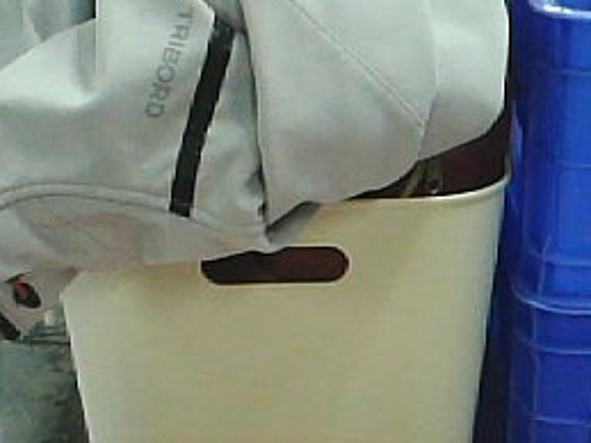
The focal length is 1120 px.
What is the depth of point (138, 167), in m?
0.474
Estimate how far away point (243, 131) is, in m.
0.470
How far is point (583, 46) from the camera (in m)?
0.563
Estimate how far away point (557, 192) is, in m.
0.600
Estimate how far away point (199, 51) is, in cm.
45.8
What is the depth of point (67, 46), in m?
0.514
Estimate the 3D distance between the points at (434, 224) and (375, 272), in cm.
4.1
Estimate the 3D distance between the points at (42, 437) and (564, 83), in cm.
46.3
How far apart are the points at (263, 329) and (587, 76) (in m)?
0.215
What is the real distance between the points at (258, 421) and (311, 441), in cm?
3.3
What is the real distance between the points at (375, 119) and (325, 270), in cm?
13.3
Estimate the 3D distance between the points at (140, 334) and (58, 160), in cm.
14.7
